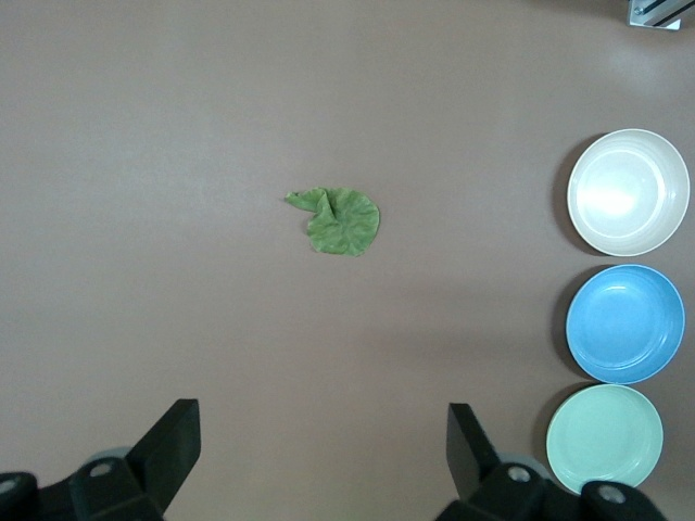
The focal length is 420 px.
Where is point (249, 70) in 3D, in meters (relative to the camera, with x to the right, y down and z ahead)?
(-0.154, -0.295, 0.633)

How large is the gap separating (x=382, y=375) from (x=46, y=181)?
60.1 cm

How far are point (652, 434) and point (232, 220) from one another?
0.77 m

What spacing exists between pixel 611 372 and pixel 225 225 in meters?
0.67

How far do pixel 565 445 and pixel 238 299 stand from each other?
0.59 meters

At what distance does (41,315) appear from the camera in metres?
0.65

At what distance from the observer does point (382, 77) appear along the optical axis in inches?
25.34

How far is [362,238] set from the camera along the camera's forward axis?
2.172 ft

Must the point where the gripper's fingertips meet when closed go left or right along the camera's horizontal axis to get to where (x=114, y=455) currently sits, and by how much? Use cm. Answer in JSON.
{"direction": "left", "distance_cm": 5.2}

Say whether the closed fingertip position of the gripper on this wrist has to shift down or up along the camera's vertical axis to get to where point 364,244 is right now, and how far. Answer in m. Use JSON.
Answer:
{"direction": "up", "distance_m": 0.094}

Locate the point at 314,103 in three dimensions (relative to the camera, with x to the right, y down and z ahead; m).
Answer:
(-0.056, -0.247, 0.642)

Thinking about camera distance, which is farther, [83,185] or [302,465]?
[302,465]

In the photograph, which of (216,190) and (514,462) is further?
(216,190)

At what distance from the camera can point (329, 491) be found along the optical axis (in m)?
0.70

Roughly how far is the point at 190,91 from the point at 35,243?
13.13 inches

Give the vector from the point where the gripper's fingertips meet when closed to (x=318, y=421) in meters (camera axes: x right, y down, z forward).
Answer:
(-0.042, 0.194, 0.523)

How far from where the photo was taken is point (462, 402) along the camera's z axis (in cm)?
69.6

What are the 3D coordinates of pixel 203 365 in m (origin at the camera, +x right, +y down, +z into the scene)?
(-0.235, 0.160, 0.670)

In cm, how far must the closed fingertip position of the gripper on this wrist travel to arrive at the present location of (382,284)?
51.3

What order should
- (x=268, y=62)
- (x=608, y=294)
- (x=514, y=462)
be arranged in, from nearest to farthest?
(x=514, y=462) < (x=268, y=62) < (x=608, y=294)

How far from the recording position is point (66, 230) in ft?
2.10

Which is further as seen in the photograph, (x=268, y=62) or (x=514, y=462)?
(x=268, y=62)

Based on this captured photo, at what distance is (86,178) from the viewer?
2.084 feet

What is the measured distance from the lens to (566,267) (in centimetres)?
68.4

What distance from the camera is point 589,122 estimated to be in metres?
0.67

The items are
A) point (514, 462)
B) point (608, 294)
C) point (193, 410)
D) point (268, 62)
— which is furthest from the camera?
point (608, 294)

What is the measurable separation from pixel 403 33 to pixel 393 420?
614 millimetres
